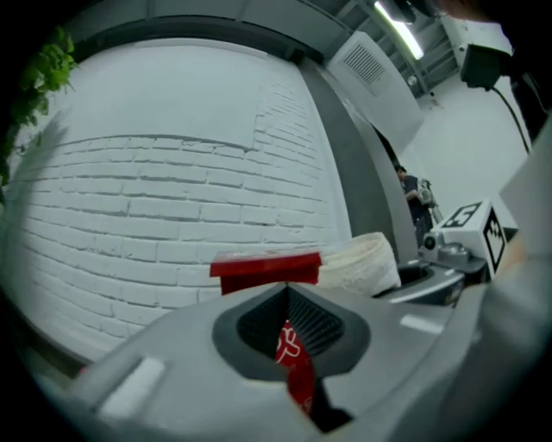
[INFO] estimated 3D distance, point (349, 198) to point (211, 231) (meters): 0.60
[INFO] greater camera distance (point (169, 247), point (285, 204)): point (285, 204)
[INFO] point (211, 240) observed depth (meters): 0.35
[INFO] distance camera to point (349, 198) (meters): 0.58
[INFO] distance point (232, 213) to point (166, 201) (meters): 0.21
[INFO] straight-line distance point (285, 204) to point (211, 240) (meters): 0.29
